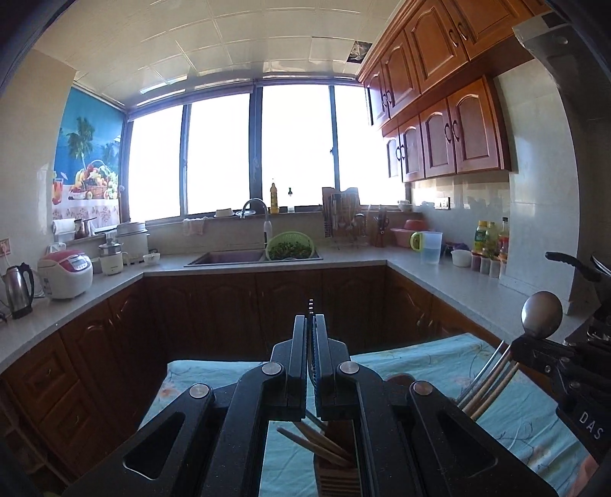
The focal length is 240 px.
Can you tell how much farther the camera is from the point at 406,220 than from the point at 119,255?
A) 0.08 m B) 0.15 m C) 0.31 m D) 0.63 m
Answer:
D
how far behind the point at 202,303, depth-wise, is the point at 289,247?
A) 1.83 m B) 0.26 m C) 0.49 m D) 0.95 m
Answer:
B
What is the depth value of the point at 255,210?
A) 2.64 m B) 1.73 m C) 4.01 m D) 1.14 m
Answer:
B
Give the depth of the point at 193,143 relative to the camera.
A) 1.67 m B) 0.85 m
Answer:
A
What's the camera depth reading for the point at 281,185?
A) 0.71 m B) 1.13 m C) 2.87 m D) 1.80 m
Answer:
D
